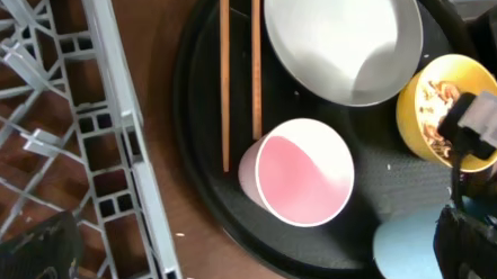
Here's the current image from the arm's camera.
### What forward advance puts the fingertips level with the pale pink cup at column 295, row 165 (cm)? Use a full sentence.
To be level with the pale pink cup at column 295, row 165, the gripper must still advance 18.9 centimeters.

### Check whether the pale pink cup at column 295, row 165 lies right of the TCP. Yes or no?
Yes

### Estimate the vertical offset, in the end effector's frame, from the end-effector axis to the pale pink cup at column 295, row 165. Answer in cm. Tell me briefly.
The gripper should go 11.9 centimeters down.

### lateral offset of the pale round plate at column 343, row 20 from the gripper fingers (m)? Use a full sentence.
The horizontal offset in the image from the tool tip to the pale round plate at column 343, row 20 is 0.087 meters to the right.

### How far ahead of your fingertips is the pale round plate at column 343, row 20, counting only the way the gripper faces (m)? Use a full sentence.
Measured along the approach axis, the fingertips are short of the pale round plate at column 343, row 20 by 0.326 meters.

